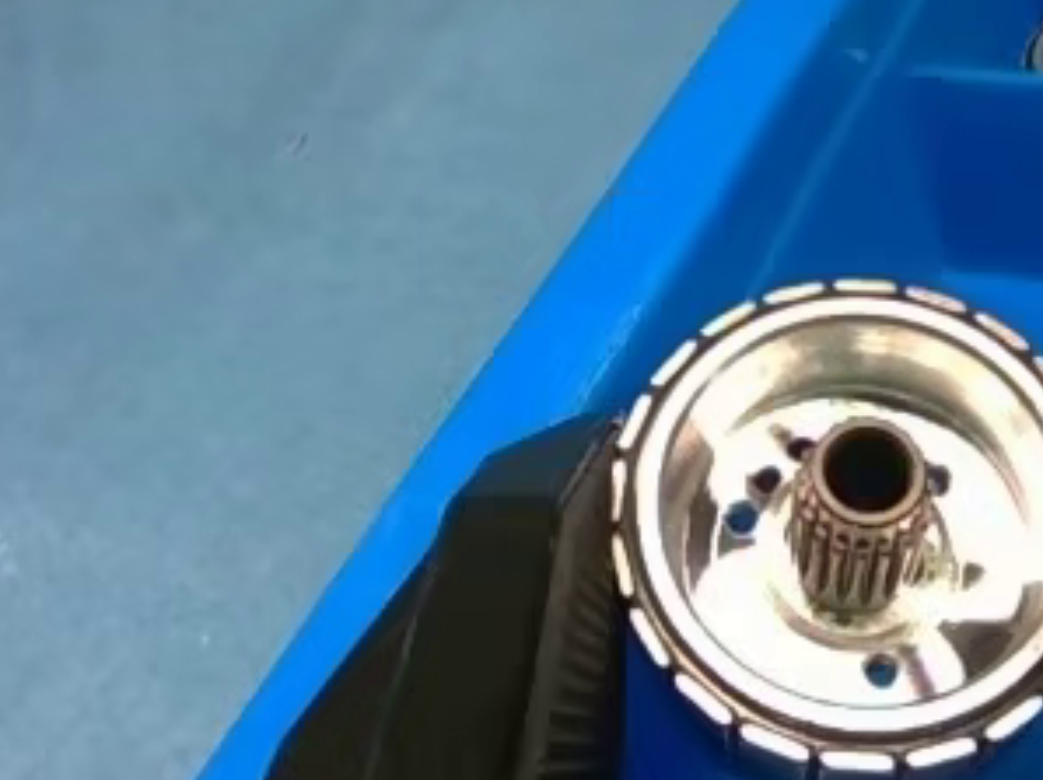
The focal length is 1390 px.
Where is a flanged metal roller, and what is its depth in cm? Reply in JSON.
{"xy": [862, 505], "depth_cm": 9.5}
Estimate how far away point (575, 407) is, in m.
0.119
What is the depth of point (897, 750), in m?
0.085
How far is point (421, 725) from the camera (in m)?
0.068
